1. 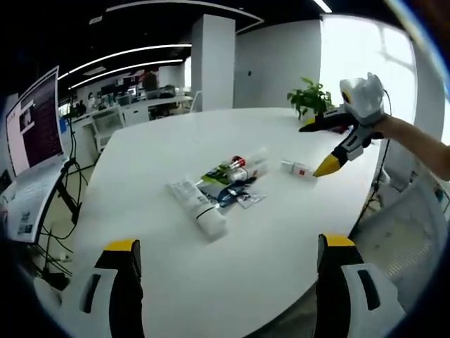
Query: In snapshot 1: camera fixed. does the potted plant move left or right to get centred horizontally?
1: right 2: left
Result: 2
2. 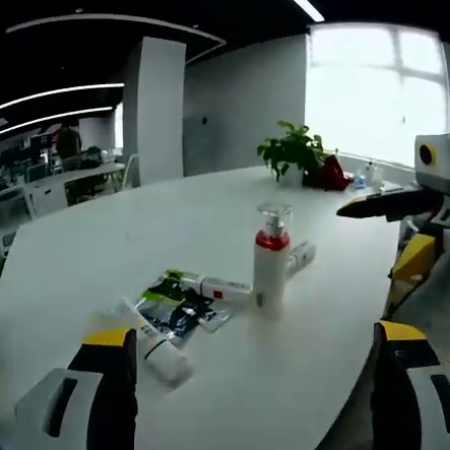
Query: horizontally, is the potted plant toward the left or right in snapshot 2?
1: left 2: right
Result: 2
